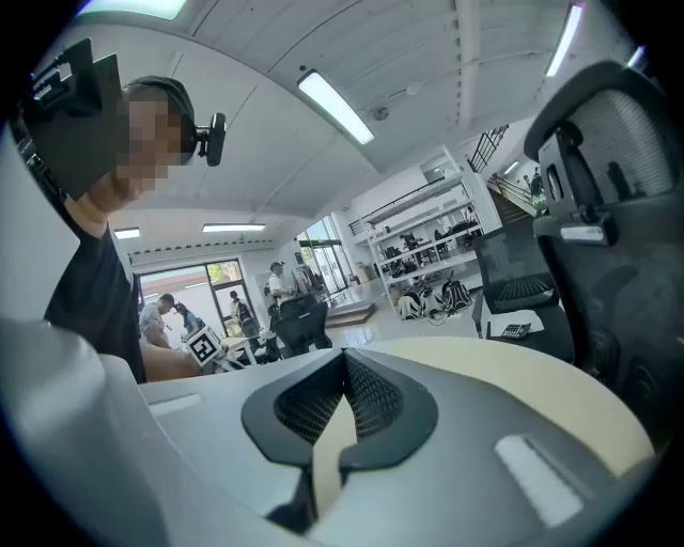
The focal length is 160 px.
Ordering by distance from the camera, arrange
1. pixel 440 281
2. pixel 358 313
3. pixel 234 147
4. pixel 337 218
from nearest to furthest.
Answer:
pixel 234 147 < pixel 440 281 < pixel 358 313 < pixel 337 218

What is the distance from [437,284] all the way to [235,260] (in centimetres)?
490.4

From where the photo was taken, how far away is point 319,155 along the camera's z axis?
215.3 centimetres

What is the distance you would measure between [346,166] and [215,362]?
3.179 metres

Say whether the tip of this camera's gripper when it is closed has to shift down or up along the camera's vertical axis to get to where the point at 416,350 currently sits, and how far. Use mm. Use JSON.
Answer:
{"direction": "down", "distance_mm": 214}

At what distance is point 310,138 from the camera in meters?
1.766

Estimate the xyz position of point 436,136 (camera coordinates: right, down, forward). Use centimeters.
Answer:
(173.2, -252.7, 228.5)

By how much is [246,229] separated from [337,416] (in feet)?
10.729

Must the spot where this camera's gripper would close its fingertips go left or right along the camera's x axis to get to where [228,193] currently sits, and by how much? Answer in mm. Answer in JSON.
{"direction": "left", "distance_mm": 1864}

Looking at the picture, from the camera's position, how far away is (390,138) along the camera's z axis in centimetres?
220.8

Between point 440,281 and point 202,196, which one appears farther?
point 440,281

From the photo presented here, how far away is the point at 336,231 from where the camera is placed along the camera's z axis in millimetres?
5467

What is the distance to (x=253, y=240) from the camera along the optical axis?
13.902ft

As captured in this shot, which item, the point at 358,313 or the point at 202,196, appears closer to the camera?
the point at 202,196

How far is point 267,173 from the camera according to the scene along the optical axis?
2.102 meters

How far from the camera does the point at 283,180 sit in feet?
7.926

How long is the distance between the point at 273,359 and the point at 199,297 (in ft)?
9.693

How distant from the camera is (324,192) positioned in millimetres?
3327

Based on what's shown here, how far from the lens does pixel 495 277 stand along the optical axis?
0.780 m

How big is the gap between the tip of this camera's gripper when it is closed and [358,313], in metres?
3.527

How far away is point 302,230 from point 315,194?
1102mm

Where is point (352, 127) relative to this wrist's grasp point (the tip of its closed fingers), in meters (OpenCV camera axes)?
(0.085, -1.610, 1.324)

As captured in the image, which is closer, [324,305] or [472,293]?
[324,305]

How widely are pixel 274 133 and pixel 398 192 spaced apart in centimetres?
729.0

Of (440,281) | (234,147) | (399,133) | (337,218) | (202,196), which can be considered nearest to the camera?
(234,147)

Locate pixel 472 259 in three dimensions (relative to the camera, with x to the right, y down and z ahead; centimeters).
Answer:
(194.6, -15.9, 207.9)

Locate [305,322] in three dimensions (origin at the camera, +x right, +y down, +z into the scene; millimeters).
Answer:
(-339, 448, 1312)
